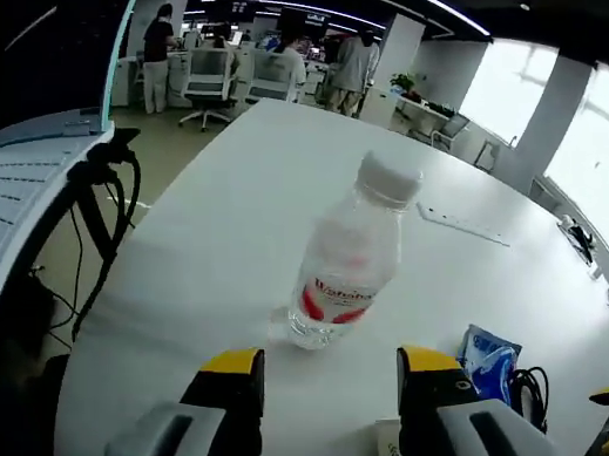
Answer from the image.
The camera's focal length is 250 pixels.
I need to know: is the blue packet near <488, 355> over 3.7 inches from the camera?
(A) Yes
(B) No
(A)
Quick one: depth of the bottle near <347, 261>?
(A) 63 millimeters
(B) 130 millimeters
(B)
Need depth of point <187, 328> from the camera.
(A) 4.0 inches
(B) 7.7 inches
(B)
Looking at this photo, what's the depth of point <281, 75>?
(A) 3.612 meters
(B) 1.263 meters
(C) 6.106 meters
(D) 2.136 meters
(D)
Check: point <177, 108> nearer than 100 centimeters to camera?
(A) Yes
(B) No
(B)
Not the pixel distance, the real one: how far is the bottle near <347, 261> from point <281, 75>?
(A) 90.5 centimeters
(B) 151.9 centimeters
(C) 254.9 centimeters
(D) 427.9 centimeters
(C)
